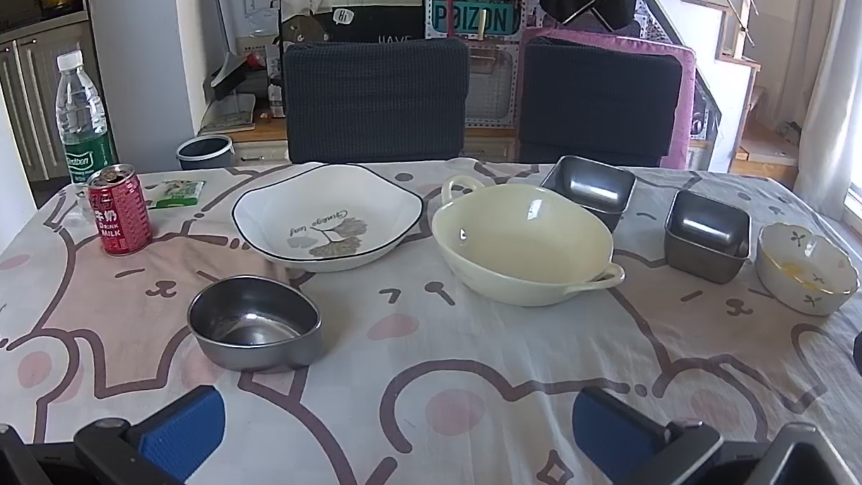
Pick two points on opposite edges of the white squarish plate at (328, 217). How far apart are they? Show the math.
True span ≈ 20.1 cm
Opposite edges: (231, 217), (417, 221)
Apparent span = √((417 − 231)² + (221 − 217)²) = 186 px
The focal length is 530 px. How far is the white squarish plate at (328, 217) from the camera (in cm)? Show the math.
Distance from the camera = focal length × true span / apparent span = 530 × 20.1 / 186 = 57.3 cm
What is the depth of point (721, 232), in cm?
55.1
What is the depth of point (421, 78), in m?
1.031
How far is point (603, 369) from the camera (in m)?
0.420
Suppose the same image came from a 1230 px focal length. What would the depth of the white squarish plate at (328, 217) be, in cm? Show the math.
Distance from the camera = focal length × true span / apparent span = 1230 × 20.1 / 186 = 132.9 cm
